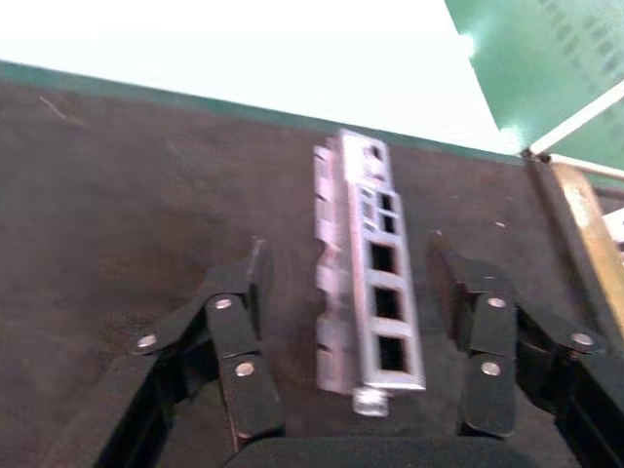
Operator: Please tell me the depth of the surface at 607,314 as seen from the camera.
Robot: 28.4 centimetres.
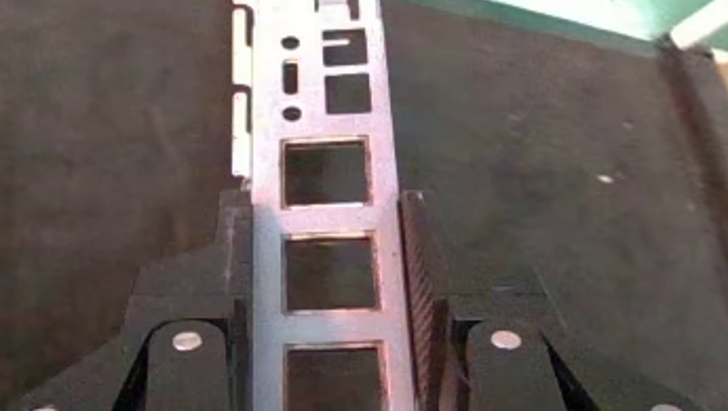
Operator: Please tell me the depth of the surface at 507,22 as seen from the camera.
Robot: 28.9 centimetres.
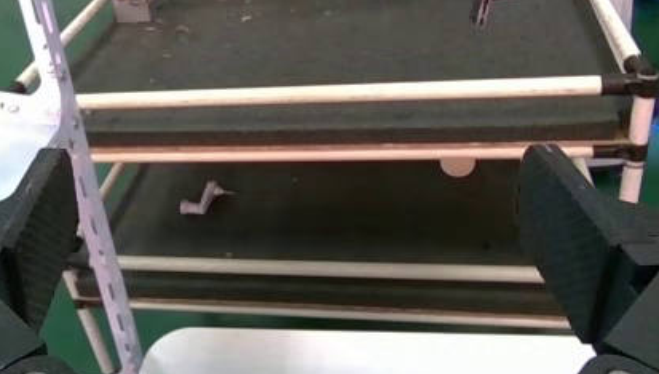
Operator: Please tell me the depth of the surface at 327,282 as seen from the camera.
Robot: 145.0 centimetres.
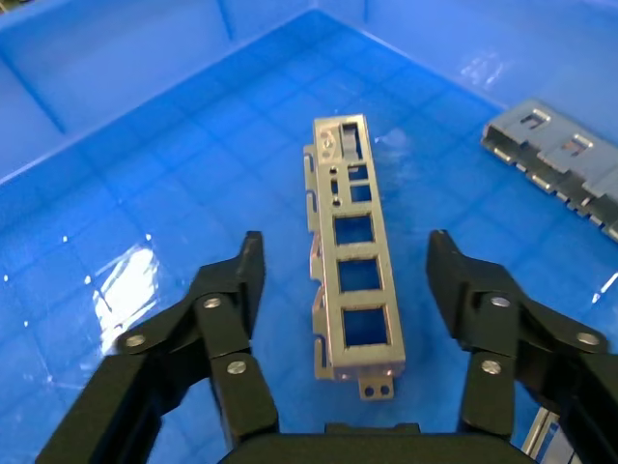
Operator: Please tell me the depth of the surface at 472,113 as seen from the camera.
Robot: 24.2 centimetres.
